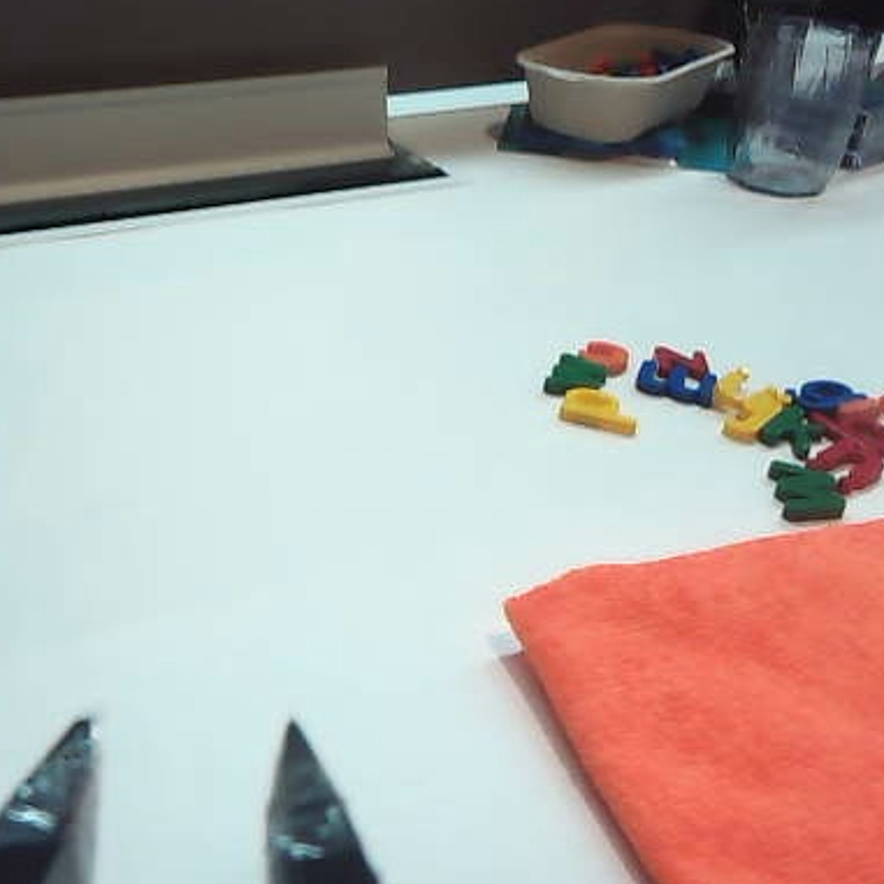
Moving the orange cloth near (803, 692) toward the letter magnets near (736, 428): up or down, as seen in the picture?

up

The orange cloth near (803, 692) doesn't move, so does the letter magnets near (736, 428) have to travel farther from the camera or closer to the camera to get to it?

closer

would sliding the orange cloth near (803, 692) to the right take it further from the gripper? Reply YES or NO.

YES

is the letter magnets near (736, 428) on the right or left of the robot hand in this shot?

right

